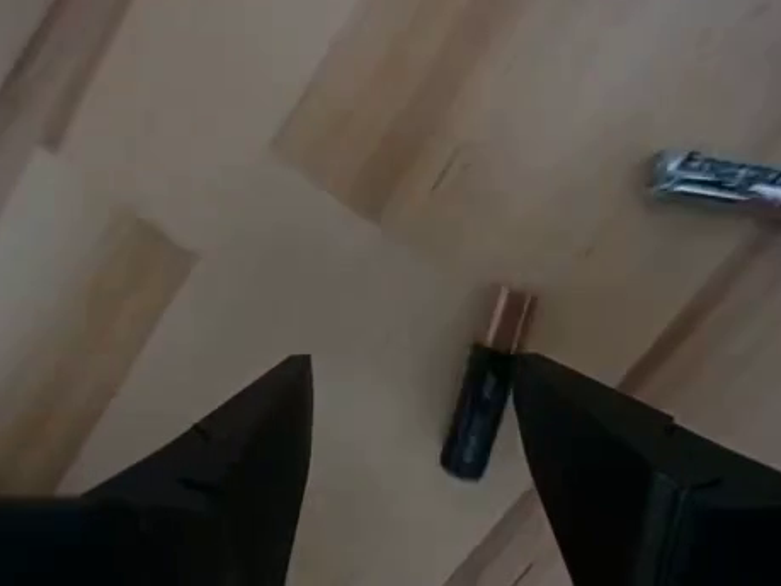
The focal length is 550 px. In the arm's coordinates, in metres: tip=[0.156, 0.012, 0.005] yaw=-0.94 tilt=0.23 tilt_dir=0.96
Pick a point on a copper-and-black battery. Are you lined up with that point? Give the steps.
Copper-and-black battery: pixel (487, 373)
Where the gripper would land: (408, 360)
Offset right in the picture ~ 0.018 m
Offset up in the picture ~ -0.003 m
Picture right, in the arm's axes = (cos(yaw), sin(yaw)) = (cos(-0.94), sin(-0.94)) = (0.590, -0.808)
Picture up, in the arm's axes = (-sin(yaw), cos(yaw)) = (0.808, 0.590)
Move = offset right * picture right + offset up * picture up = 0.018 * (0.590, -0.808) + (-0.003) * (0.808, 0.590) = (0.008, -0.016) m
New position = tip + move = (0.156, 0.012) + (0.008, -0.016) = (0.164, -0.004) m
Length of the move = sqrt(0.008**2 + (-0.016)**2) = 0.018 m
Lined up (within 0.02 m)? 0.018 < 0.02, so yes
